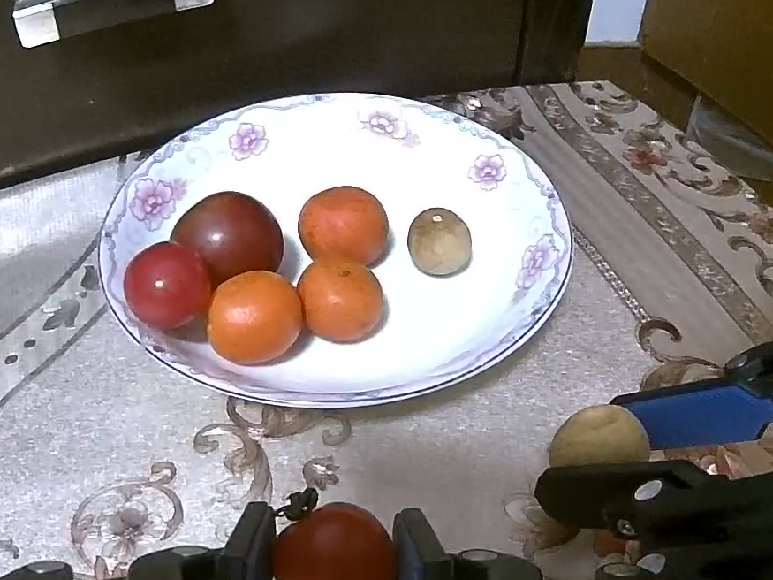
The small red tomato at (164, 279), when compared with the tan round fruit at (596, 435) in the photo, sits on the left.
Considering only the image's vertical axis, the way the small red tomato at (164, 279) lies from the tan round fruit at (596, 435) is up.
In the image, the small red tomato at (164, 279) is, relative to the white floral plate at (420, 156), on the left.
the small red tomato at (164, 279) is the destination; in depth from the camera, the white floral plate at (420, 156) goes closer
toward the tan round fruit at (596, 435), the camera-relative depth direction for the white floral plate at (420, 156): closer
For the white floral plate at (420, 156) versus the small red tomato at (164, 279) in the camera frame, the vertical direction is up.
